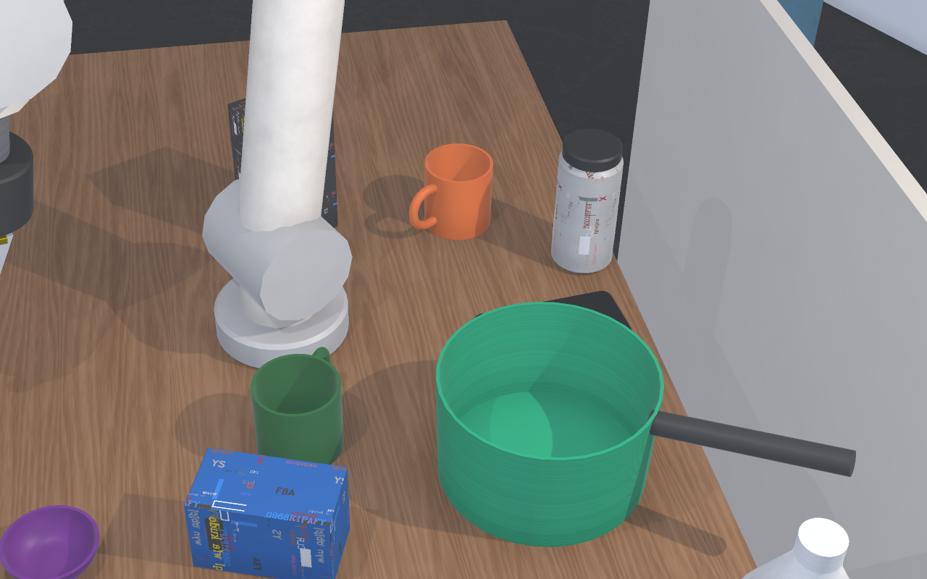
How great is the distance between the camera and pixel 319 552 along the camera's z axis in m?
1.147

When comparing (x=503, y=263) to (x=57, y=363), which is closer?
(x=57, y=363)

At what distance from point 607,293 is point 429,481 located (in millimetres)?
321

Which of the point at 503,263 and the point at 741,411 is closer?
the point at 503,263

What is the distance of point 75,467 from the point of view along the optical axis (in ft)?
4.170

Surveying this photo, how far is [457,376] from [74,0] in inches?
111.45

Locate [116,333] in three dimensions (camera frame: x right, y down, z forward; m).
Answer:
(-0.354, 0.045, 1.412)

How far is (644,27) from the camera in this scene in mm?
3733

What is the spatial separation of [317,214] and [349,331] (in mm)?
157

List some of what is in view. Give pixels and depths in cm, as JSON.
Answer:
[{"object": "jar", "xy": [586, 200], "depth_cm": 143.3}, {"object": "mug", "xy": [455, 199], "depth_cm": 150.8}]

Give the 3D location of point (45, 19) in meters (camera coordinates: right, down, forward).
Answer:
(-0.297, -0.192, 0.982)

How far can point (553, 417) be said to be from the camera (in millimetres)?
1330

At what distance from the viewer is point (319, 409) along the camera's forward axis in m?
1.228

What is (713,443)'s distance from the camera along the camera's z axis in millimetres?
1156

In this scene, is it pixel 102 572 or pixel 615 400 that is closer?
pixel 102 572

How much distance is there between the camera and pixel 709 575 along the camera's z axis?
47.04 inches

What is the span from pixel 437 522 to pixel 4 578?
1.222 ft

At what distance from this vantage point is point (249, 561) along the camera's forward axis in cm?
117.0
